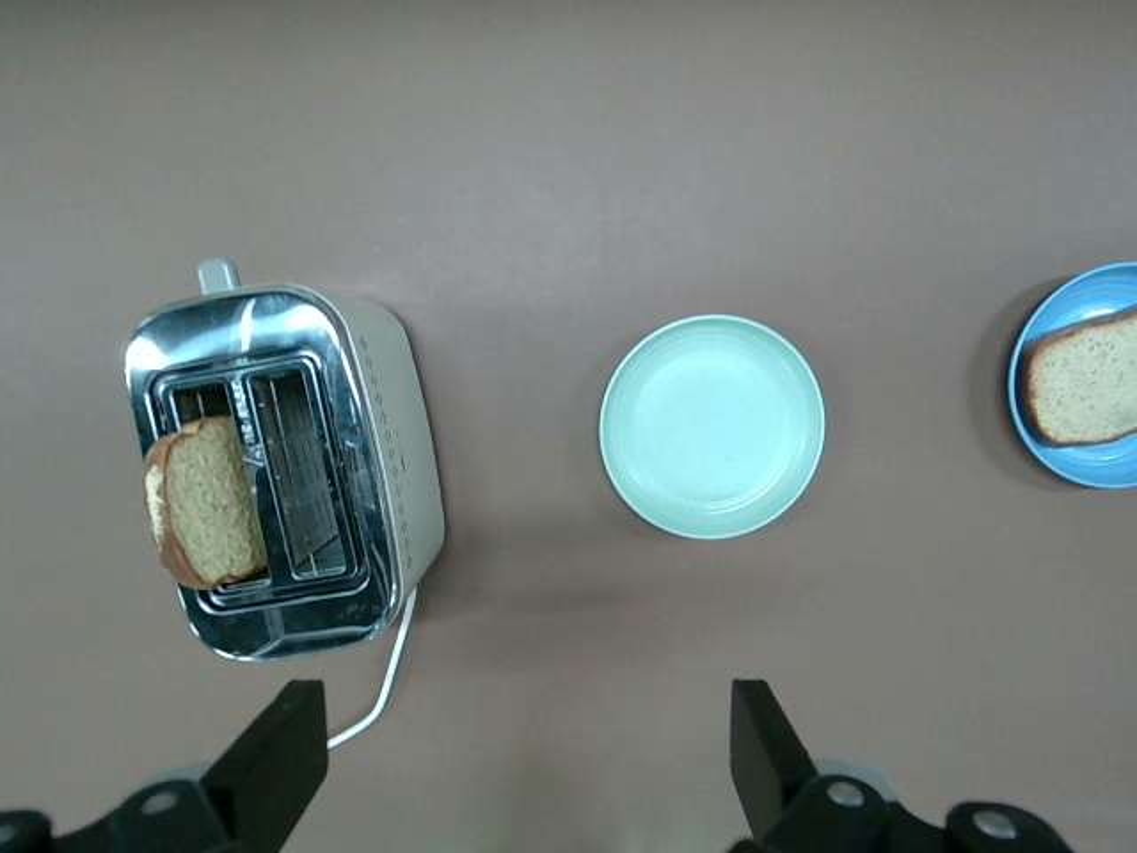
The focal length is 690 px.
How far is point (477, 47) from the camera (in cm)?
58.6
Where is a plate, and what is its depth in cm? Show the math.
Position in the image: (713, 413)
Edges: (599, 426), (823, 426)
Apparent span = 823 - 599 = 224 px
Real span ≈ 19.9 cm
Distance = focal length · real span / apparent span = 690 · 19.9 / 224 = 61.3 cm
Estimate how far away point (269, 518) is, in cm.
45.5
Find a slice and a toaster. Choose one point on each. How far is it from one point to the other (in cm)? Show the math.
Slice: at (199, 502), depth ≈ 43.0 cm
Toaster: at (313, 374), depth ≈ 44.2 cm
Offset across the image ≈ 10.6 cm
Depth offset = 44.2 - 43.0 = 1.2 cm
Distance = √(offset across the image² + depth offset²) = √(10.6² + 1.2²) = 10.7 cm
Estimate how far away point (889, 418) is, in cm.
62.6
